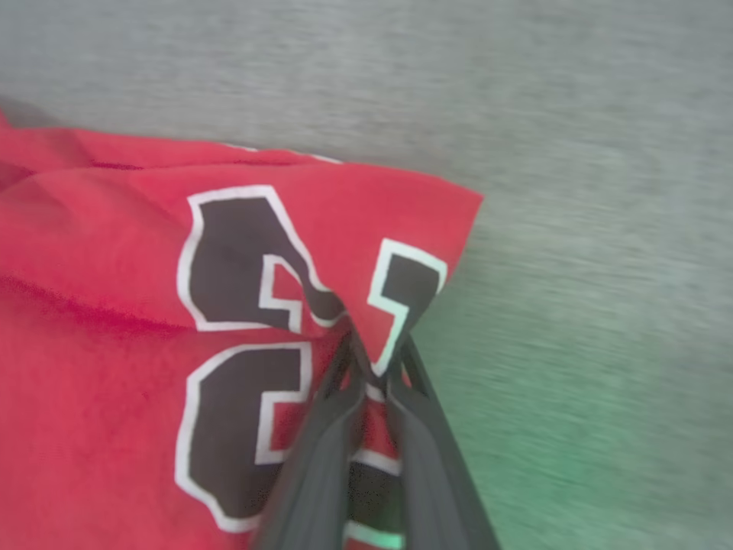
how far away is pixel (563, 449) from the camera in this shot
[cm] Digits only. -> 11.3
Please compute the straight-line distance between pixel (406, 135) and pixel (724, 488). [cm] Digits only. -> 14.5
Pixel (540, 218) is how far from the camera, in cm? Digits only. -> 11.7
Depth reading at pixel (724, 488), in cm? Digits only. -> 10.6
